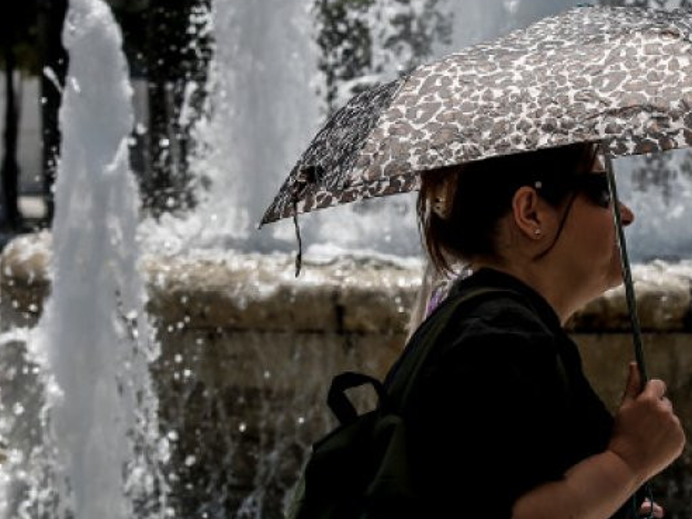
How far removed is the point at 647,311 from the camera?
5.96m

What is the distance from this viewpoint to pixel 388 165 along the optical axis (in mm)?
2487

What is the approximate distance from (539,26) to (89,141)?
11.9ft

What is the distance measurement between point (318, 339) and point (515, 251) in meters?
3.68

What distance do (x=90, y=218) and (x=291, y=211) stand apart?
336 centimetres

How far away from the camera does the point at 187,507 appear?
6.64 metres

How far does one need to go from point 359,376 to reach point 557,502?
0.84 ft

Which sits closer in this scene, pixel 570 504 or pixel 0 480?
pixel 570 504

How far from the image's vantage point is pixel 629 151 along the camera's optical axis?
8.23 feet

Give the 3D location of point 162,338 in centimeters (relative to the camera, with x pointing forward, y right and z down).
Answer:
(645, -51, 22)

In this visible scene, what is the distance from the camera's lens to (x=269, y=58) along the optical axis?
943 cm

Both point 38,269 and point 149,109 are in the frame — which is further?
point 149,109

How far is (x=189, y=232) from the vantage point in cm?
768

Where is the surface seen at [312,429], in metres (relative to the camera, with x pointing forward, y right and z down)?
(6.35, -0.09, 0.47)

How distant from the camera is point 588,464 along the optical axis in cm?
237

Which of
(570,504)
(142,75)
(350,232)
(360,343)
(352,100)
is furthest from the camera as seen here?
(142,75)

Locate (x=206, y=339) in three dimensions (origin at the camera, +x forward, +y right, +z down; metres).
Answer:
(6.38, -0.38, 0.22)

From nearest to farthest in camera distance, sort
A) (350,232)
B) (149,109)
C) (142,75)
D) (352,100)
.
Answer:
1. (352,100)
2. (350,232)
3. (149,109)
4. (142,75)

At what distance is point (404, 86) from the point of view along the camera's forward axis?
266 centimetres

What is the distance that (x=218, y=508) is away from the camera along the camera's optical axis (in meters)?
6.58

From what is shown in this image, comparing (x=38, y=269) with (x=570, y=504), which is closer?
(x=570, y=504)

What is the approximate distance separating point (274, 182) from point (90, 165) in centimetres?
225

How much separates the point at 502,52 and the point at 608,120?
26 cm
